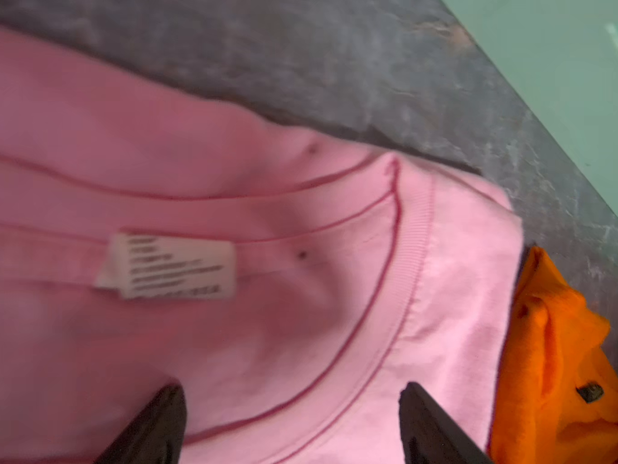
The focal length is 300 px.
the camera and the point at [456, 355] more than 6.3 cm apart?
Yes.
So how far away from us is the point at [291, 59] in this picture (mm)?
About 104 mm.
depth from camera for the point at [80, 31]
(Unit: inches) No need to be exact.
About 3 in.
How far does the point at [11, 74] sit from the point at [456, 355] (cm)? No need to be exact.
About 18 cm.
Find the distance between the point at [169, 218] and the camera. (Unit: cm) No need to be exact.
About 9 cm.
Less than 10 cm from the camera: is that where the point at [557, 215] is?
No.
